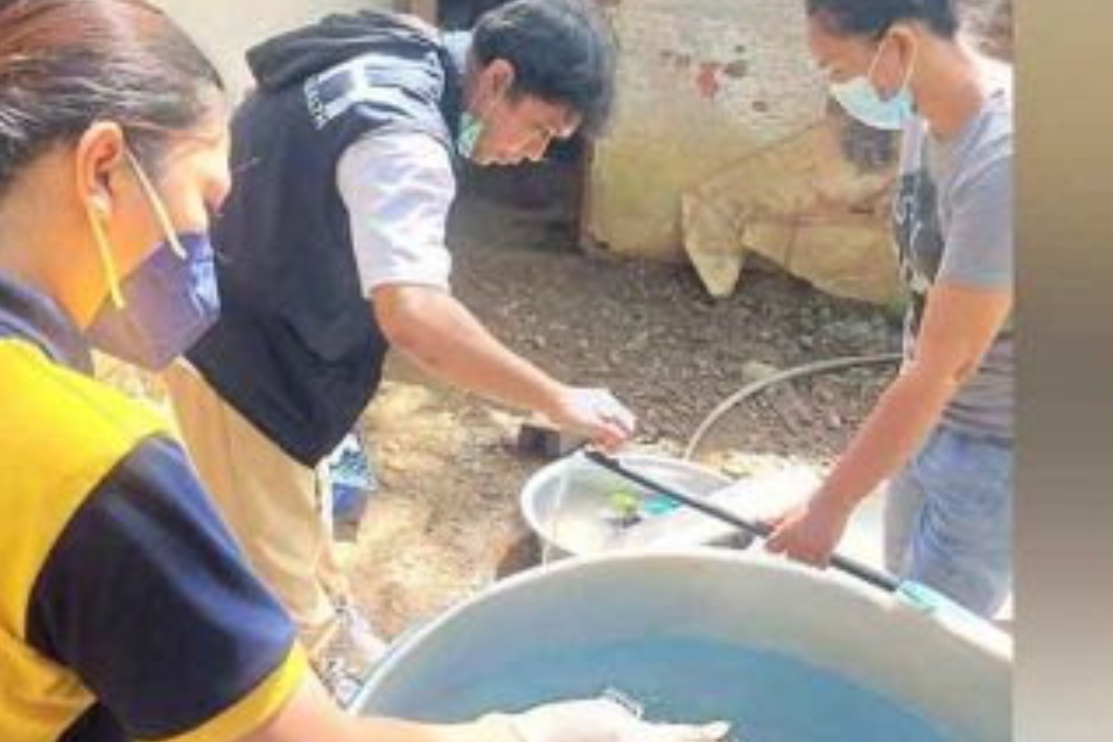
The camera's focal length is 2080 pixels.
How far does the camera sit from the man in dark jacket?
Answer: Depth: 2.63m.
